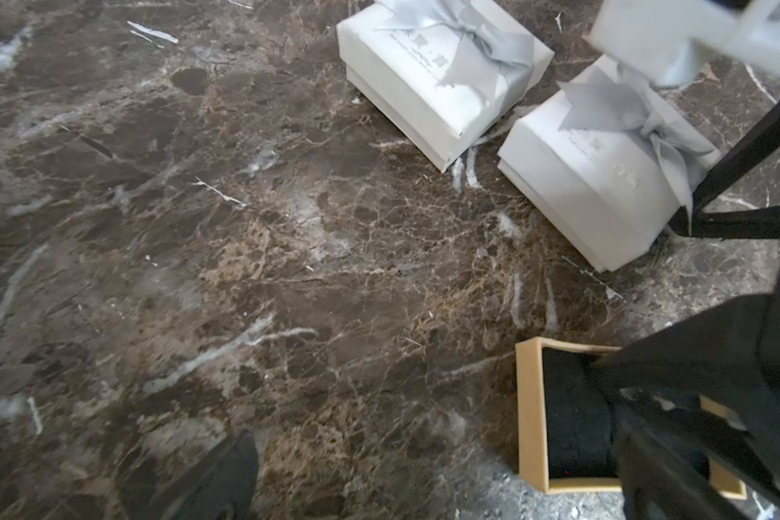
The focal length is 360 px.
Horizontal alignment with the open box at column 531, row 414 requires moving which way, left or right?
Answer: Right
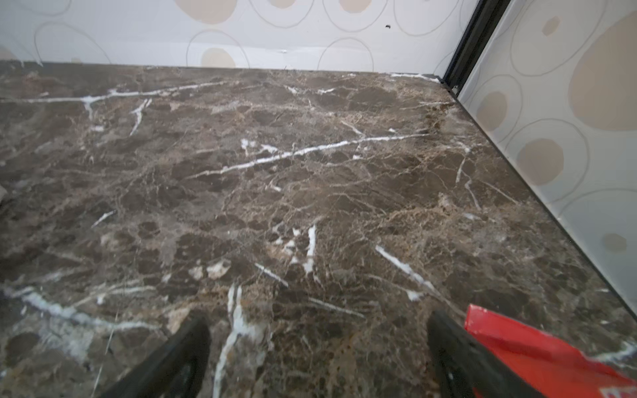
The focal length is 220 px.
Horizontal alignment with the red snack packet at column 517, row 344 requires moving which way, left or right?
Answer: Right
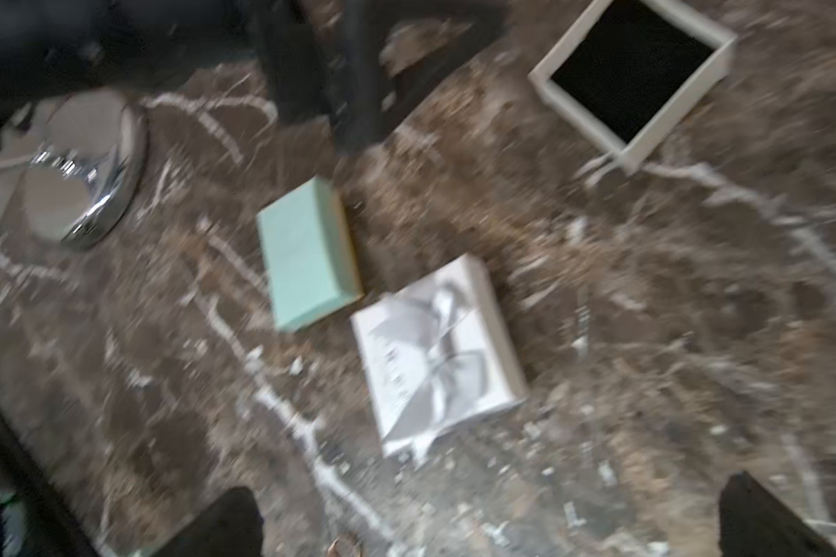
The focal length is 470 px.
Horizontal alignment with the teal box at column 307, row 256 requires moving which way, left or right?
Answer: Left
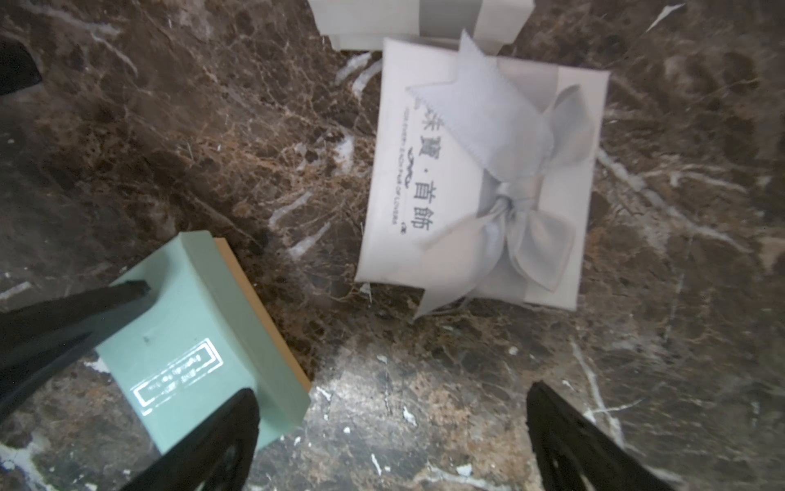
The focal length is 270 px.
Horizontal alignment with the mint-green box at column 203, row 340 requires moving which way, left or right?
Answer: Left
